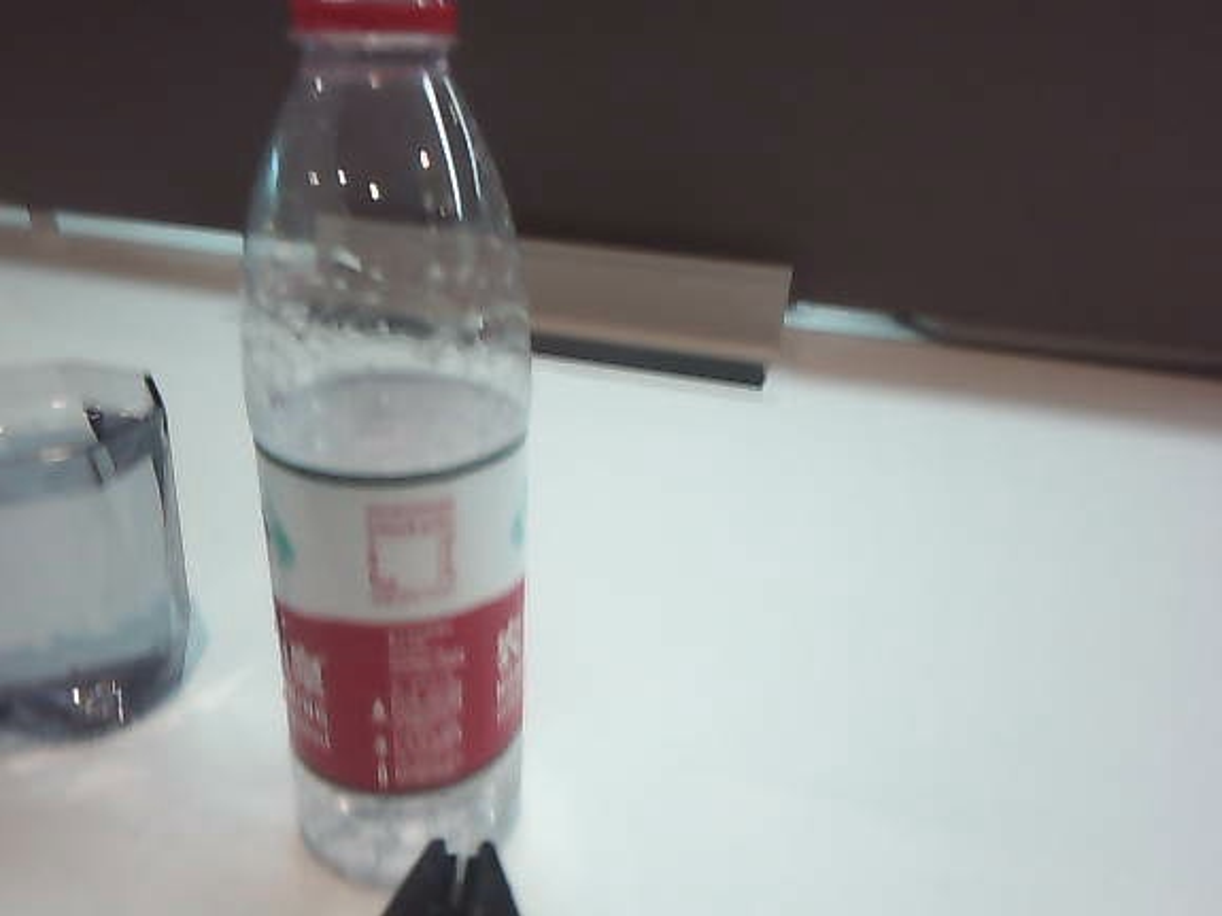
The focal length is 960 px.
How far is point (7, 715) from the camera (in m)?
0.31
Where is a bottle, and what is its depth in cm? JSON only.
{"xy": [383, 287], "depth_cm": 18.6}
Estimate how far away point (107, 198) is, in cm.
85.7
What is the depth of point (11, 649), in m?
0.29
